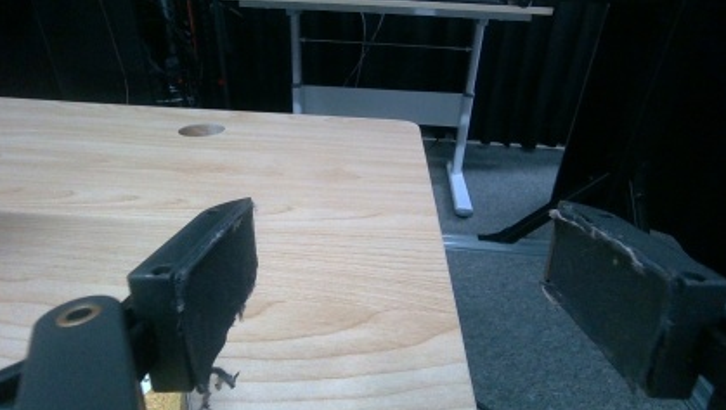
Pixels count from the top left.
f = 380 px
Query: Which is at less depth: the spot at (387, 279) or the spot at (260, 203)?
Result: the spot at (387, 279)
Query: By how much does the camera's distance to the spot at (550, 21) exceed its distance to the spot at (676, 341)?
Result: 183.0 centimeters
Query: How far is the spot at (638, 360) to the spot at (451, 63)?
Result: 209.9 centimeters
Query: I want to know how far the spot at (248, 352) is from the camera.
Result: 16.5 centimeters
